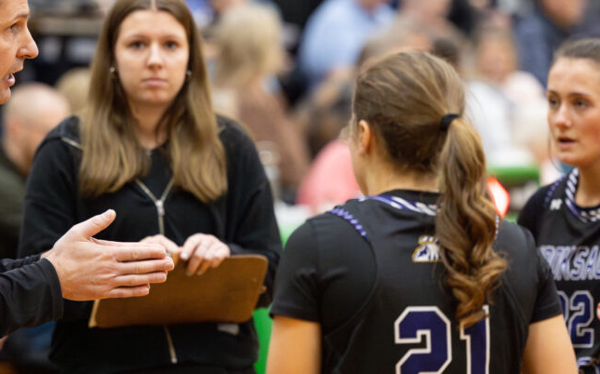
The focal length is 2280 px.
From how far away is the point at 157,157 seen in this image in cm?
741

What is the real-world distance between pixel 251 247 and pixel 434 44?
7.33 m

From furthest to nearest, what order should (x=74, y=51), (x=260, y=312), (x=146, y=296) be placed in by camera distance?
(x=74, y=51)
(x=260, y=312)
(x=146, y=296)

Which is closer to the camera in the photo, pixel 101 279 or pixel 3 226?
pixel 101 279

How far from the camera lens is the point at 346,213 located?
18.0ft

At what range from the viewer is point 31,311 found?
5.32m

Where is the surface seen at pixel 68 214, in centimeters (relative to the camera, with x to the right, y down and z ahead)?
(-73, 9, 716)

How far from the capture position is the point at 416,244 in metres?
5.45

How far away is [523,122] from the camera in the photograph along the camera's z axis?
1553 centimetres

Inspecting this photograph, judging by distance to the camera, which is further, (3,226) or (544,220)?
(3,226)

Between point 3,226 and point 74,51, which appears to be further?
point 74,51

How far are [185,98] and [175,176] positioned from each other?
1.40ft

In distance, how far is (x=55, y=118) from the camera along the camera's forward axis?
12.1m

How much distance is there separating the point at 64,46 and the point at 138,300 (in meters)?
8.62

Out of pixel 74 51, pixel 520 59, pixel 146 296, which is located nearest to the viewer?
pixel 146 296

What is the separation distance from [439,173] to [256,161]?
205cm

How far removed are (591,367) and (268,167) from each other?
7.29 m

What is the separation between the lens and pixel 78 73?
13324 mm

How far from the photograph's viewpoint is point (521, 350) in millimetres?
5599

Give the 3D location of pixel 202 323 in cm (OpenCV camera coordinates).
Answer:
(-31, 43, 717)

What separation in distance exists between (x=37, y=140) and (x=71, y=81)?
3.34ft

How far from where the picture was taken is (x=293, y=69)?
19385 millimetres

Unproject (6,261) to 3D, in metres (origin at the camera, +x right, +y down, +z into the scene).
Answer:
(-0.75, 0.19, 5.85)
